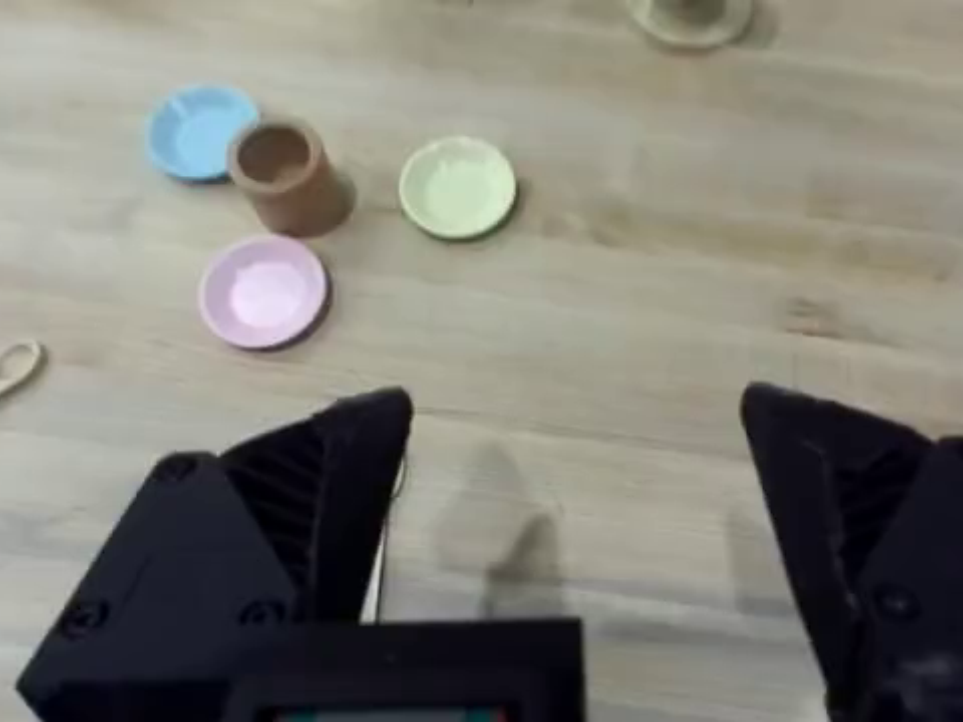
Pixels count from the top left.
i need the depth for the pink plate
47.6 cm
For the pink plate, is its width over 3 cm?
Yes
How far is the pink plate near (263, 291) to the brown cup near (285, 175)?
8.2 cm
